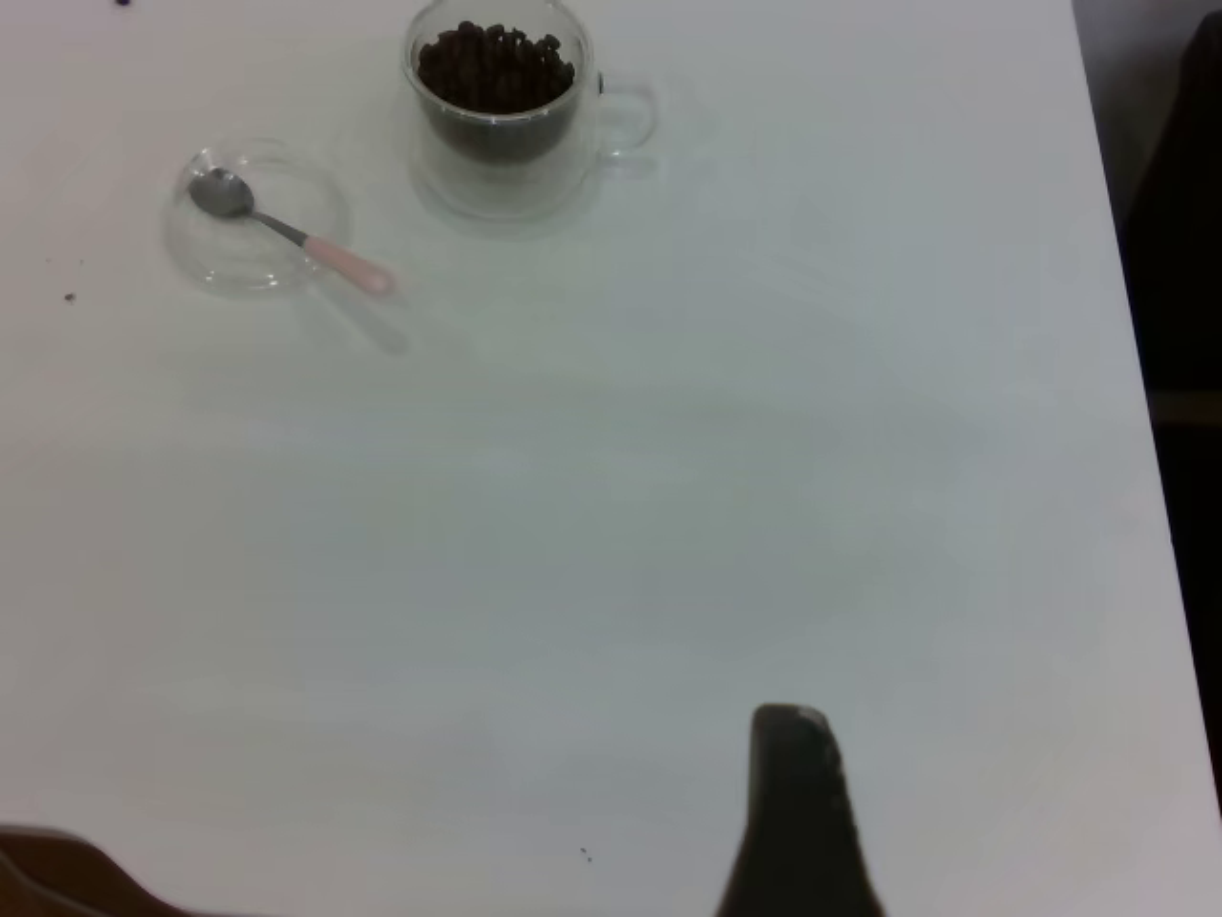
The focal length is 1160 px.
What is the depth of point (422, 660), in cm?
46.6
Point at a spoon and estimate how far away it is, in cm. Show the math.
Position in the image: (218, 191)
Edge pixels: (195, 178), (387, 293)
Apparent size = √((387 - 195)² + (293 - 178)²) = 224 px
Physical size ≈ 11.1 cm
Depth = focal length · physical size / apparent size = 1160 · 11.1 / 224 = 57.5 cm
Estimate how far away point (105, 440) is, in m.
0.503
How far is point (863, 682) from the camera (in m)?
0.476
